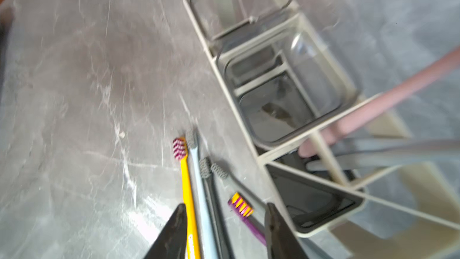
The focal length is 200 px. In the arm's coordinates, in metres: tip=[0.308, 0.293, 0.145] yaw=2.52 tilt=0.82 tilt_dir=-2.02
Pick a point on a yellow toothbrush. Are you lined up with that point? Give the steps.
Yellow toothbrush: pixel (179, 145)
Going straight down, the gripper lands at: (248, 193)
Gap right in the picture ≈ -0.075 m
Gap up in the picture ≈ 0.047 m
Picture right, in the arm's axes = (cos(yaw), sin(yaw)) = (cos(2.52), sin(2.52)) = (-0.813, 0.582)
Picture up, in the arm's axes = (-sin(yaw), cos(yaw)) = (-0.582, -0.813)
Move = gap right * picture right + gap up * picture up = -0.075 * (-0.813, 0.582) + 0.047 * (-0.582, -0.813) = (0.034, -0.082) m
Goal = tip + move = (0.308, 0.293) + (0.034, -0.082) = (0.342, 0.211) m
Length of the move = sqrt(0.034^2 + (-0.082)^2) = 0.089 m
Lined up (within 0.02 m)? 0.089 >= 0.02, so no
